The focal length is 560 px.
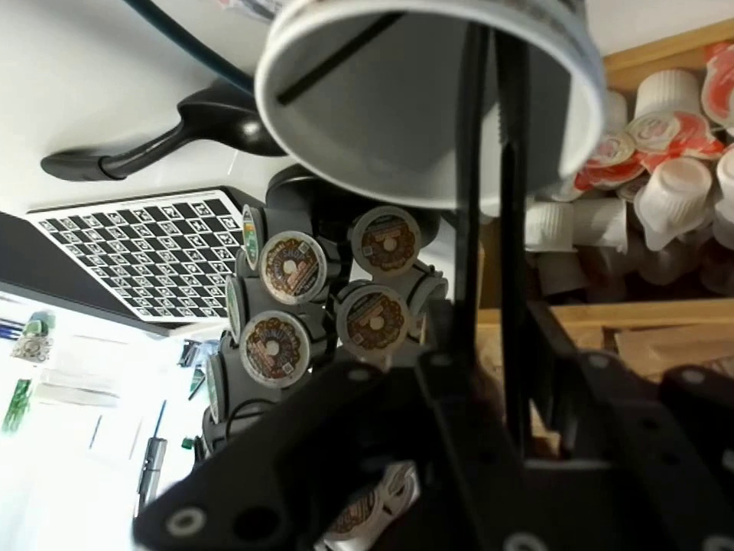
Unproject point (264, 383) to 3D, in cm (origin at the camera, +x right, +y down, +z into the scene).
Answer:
(-6.8, 7.2, 37.3)

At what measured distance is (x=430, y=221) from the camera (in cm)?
43.0

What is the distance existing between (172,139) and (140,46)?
6.5 cm

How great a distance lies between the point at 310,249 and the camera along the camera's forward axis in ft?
1.25

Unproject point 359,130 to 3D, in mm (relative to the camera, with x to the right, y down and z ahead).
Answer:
(-2, -47, 183)

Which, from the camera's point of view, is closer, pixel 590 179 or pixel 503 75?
pixel 503 75

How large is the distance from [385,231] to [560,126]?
0.803ft

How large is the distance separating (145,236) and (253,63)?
12.68 inches

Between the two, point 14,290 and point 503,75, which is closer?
point 503,75

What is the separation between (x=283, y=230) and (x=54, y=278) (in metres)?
0.74

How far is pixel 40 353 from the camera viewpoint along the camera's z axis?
1.28 metres

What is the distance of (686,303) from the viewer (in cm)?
20.8

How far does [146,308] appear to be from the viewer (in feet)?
2.43

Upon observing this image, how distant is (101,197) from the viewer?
1.862 feet

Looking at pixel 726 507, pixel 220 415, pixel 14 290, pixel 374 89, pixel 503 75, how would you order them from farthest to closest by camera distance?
pixel 14 290 → pixel 220 415 → pixel 374 89 → pixel 503 75 → pixel 726 507

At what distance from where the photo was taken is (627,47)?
26.8 cm

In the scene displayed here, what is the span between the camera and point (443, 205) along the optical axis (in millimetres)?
185

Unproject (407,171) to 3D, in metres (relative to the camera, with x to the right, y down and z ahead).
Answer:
(0.013, -0.035, 0.187)

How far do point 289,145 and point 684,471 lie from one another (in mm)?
132

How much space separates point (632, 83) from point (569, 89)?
16.5 centimetres

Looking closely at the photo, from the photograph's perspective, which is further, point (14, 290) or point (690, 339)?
point (14, 290)

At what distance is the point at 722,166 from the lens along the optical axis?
26.6 cm

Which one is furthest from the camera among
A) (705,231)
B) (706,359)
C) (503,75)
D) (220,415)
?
(220,415)
